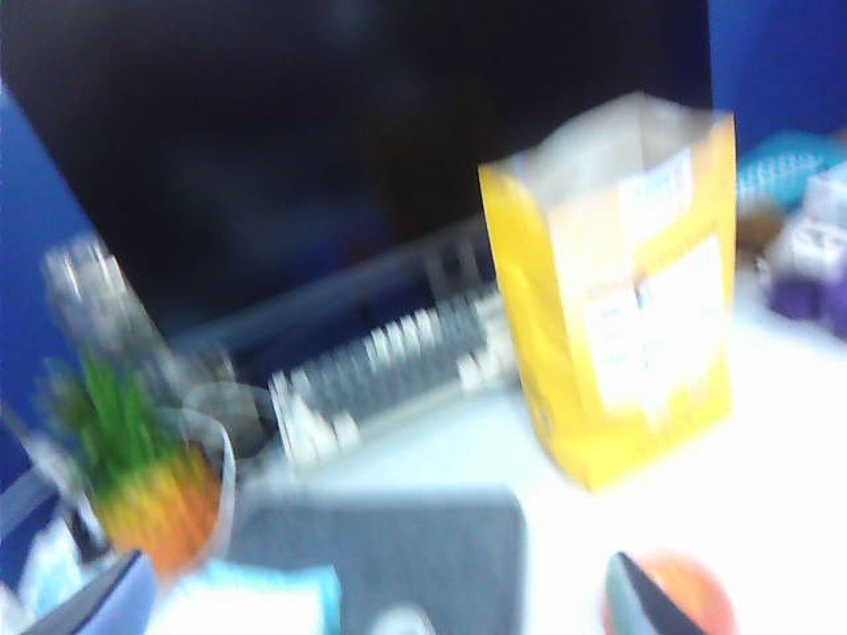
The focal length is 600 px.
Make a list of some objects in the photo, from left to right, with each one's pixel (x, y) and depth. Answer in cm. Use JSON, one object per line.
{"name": "clear plastic bottle", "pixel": [90, 296], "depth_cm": 54.8}
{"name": "orange pineapple toy", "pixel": [155, 492], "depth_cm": 50.8}
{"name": "teal object", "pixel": [261, 599], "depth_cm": 43.2}
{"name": "black monitor", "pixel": [279, 181], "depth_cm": 52.6}
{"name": "computer keyboard", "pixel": [336, 401], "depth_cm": 65.2}
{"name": "black mouse pad", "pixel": [457, 557], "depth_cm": 46.1}
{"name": "yellow paper bag", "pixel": [613, 236], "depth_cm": 37.0}
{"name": "red round object", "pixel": [686, 581], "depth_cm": 34.9}
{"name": "teal object", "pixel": [778, 169], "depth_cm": 76.1}

